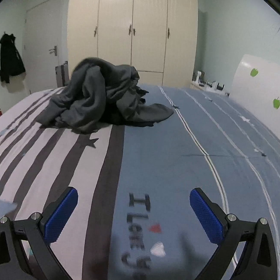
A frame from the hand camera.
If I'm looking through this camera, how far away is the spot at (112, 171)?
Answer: About 29.0 cm.
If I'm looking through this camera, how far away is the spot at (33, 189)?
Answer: About 21.5 cm.
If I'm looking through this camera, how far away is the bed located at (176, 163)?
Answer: About 32.8 cm.
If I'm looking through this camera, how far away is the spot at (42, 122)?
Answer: About 40.5 cm.
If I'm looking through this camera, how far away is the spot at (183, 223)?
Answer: About 20.1 cm.
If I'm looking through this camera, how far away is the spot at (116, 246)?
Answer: About 15.8 cm.
